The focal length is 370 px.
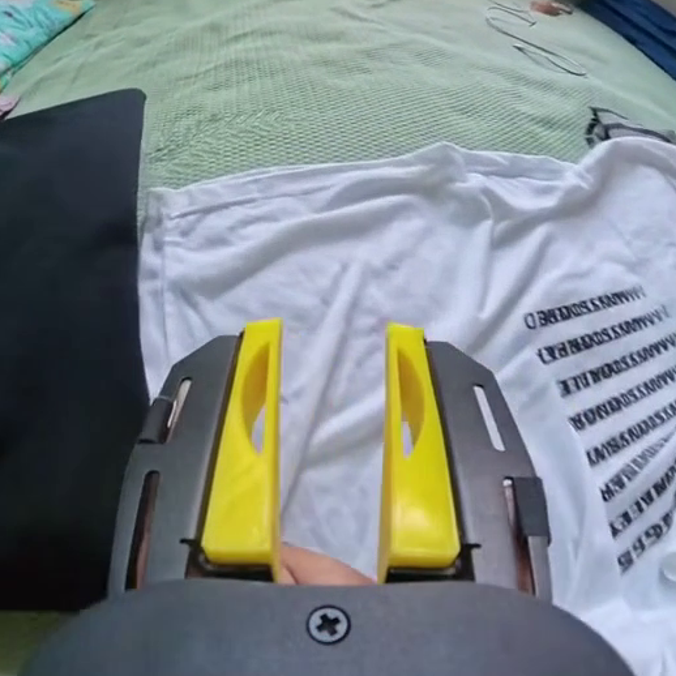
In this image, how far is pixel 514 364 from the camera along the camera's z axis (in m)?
0.266

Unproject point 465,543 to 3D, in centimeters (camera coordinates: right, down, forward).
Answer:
(2.5, 4.0, 6.3)

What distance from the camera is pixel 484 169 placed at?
360 mm

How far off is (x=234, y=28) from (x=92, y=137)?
47.4 cm

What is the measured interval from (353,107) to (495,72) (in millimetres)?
322

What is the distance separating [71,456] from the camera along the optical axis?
142mm

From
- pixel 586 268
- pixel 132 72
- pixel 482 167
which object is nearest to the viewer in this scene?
pixel 586 268

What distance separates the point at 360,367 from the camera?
10.22 inches

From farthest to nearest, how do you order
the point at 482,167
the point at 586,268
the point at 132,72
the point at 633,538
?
the point at 132,72 → the point at 482,167 → the point at 586,268 → the point at 633,538

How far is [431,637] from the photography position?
44mm

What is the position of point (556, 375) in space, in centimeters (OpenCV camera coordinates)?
(17.5, 2.9, 26.3)

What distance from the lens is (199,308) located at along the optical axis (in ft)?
0.860

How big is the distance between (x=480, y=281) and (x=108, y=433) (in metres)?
0.281

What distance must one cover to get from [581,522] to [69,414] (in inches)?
13.19

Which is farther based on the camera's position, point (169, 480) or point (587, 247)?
point (587, 247)

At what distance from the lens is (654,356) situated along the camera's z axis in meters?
0.273

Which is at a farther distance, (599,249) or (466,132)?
(466,132)

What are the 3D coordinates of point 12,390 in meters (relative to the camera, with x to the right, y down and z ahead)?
(-0.169, 0.027, 0.145)

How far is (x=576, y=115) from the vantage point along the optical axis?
454mm

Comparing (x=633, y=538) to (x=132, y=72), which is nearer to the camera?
(x=633, y=538)

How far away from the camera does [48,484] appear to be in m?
0.133

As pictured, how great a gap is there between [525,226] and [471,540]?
347mm

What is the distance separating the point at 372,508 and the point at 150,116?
0.494m
